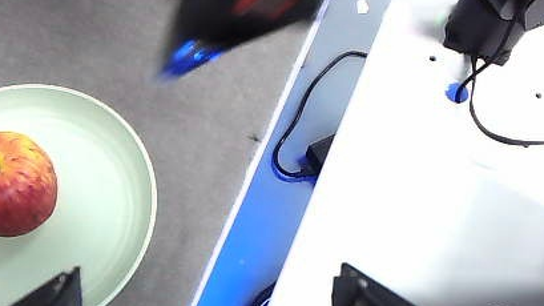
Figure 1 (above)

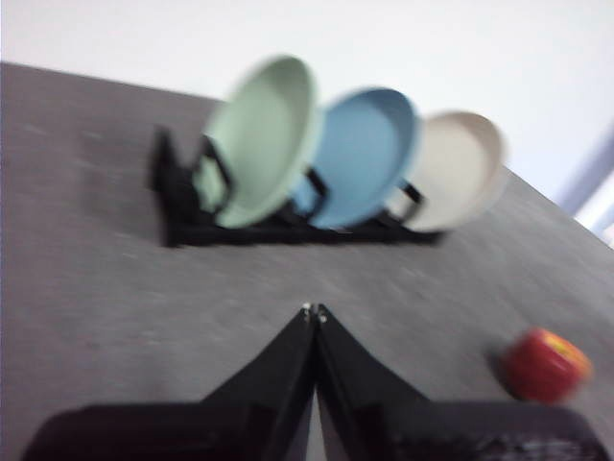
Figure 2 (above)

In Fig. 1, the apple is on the left.
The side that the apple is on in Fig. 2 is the right.
